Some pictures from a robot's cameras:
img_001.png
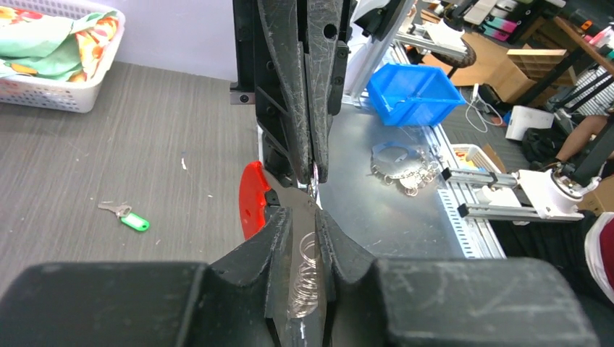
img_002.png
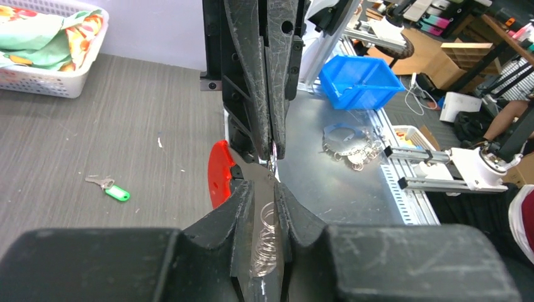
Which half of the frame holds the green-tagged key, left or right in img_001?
left

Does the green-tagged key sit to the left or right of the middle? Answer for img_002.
left

